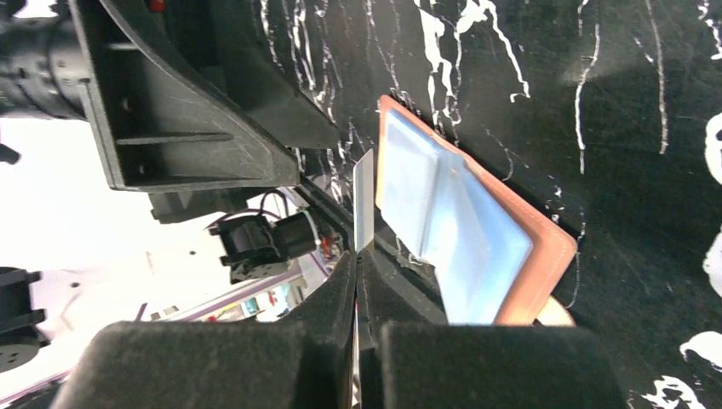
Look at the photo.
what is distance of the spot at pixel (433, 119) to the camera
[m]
Looks like 0.222m.

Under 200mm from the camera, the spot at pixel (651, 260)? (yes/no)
yes

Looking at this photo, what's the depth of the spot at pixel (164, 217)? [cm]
It's about 50.7cm away.

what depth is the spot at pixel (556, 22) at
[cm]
Looks like 13.6cm.

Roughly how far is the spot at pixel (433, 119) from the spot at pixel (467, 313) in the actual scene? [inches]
About 4.5in.

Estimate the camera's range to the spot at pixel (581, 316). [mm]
Around 174mm.

